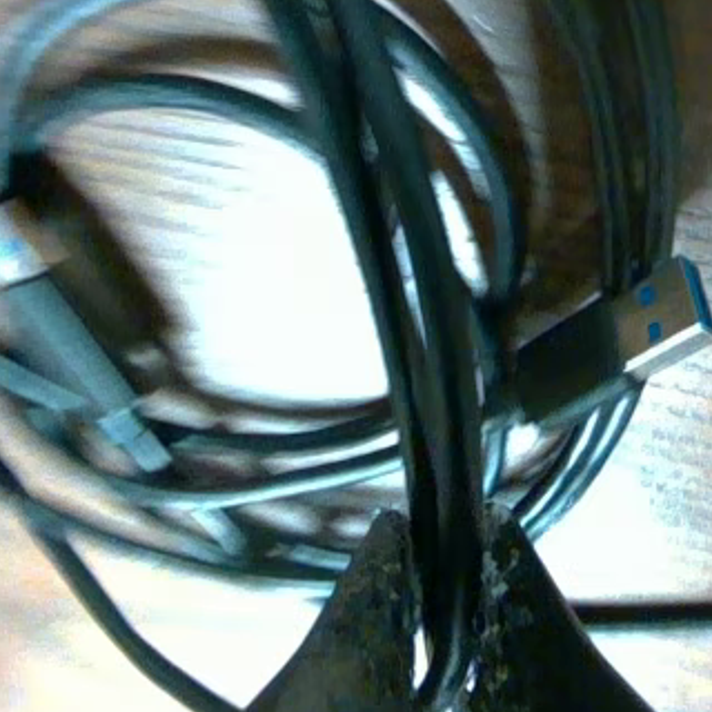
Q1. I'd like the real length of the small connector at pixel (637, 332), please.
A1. 1.2 inches

